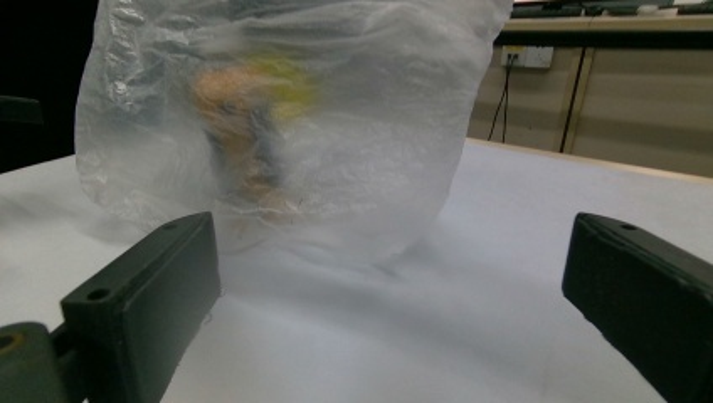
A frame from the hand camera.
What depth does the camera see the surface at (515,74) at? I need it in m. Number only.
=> 1.44
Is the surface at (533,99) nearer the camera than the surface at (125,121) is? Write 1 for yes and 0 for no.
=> 0
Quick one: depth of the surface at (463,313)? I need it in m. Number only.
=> 0.22
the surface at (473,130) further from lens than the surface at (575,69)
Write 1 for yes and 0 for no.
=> 1
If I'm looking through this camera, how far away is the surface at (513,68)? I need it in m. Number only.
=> 1.43
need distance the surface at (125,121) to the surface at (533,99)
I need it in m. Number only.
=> 1.48
